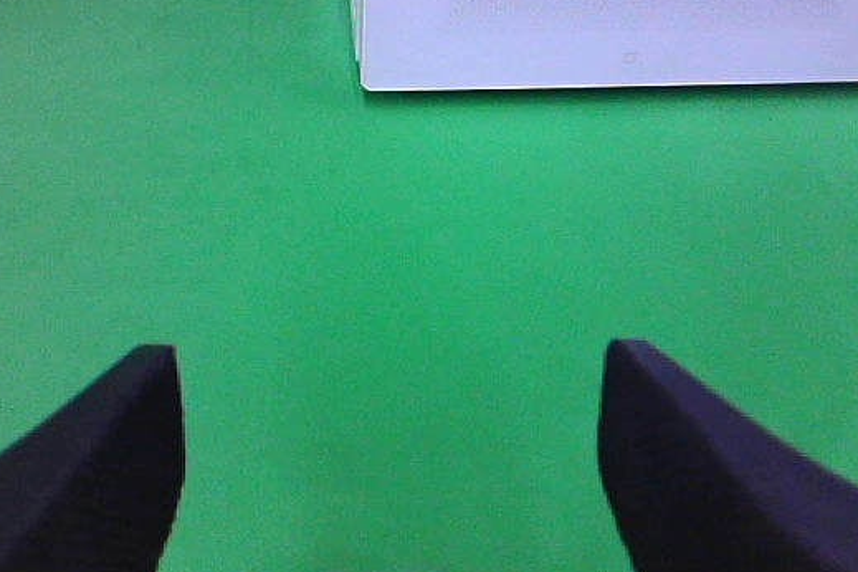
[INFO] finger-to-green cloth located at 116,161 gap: 16.6 inches
